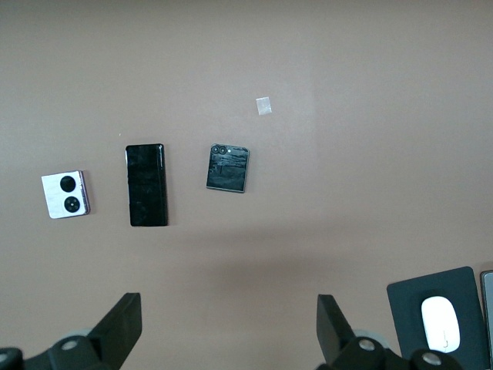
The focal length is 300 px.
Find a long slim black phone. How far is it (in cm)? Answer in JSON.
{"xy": [146, 183], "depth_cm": 56.6}
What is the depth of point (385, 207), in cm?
55.2
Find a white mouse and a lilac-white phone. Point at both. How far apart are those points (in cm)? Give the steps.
White mouse: at (440, 321), depth ≈ 54.3 cm
Lilac-white phone: at (65, 195), depth ≈ 56.9 cm
Offset across the image ≈ 73.9 cm
Depth offset = 56.9 - 54.3 = 2.6 cm
Total distance = sqrt(offset across the image^2 + depth offset^2) = sqrt(73.9^2 + 2.6^2) = 73.9 cm
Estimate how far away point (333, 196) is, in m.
0.556
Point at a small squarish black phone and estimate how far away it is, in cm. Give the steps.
Pixel: (229, 167)
Edges: (224, 191), (230, 146)
Span in pixels = sqrt((230 - 224)^2 + (191 - 146)^2) = 45 px
Real span ≈ 8.4 cm
Distance from the camera = focal length * real span / span in pixels = 300 * 8.4 / 45 = 56.0 cm
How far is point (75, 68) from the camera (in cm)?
56.1
